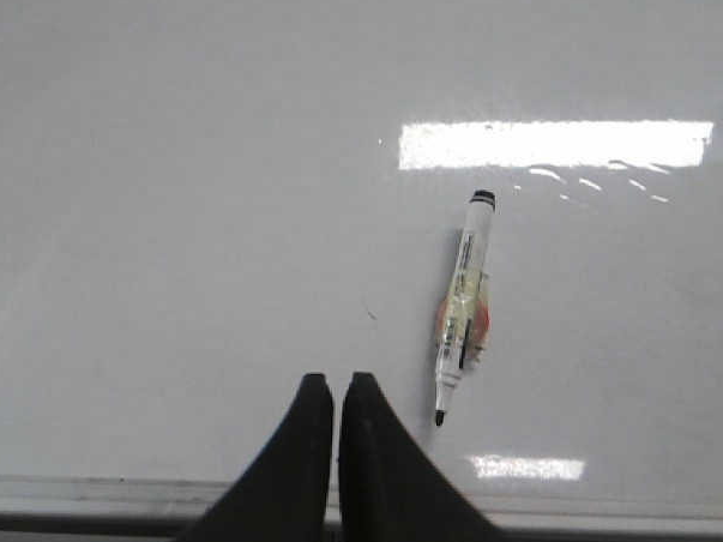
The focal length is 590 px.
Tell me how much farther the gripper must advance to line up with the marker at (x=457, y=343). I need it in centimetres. 18.7 cm
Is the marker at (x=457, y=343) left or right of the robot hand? right
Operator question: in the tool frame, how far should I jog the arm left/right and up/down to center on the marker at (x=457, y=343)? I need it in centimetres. right by 6.7 cm; down by 9.1 cm
